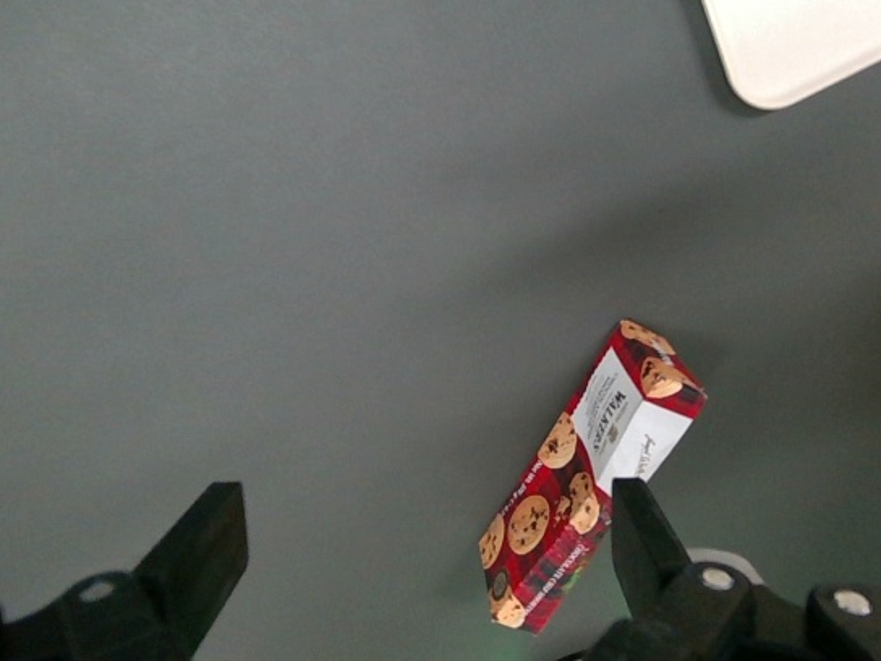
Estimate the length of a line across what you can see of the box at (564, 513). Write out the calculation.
Real size ≈ 24.4 cm
Endpoints: (495, 623), (671, 347)
Size in the image = √((671 - 495)² + (623 - 347)²) = 327 px
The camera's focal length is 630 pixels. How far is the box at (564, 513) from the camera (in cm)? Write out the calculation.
Depth = focal length · real size / size in the image = 630 · 24.4 / 327 = 47.0 cm
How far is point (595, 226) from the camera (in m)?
0.451
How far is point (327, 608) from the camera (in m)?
0.562
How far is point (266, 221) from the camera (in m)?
0.433
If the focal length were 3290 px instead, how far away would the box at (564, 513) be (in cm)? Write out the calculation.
Depth = focal length · real size / size in the image = 3290 · 24.4 / 327 = 245.5 cm
